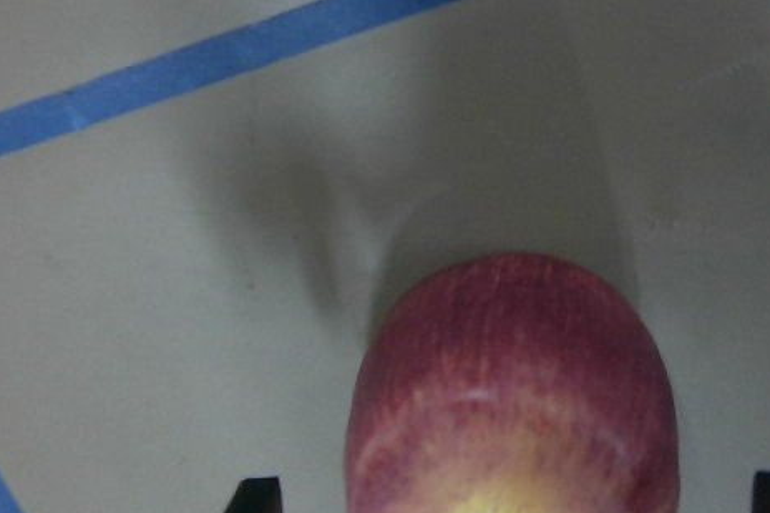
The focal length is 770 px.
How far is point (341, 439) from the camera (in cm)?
20.1
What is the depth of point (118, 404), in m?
0.196
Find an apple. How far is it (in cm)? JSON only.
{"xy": [511, 437], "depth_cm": 13.7}
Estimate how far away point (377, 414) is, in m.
0.146
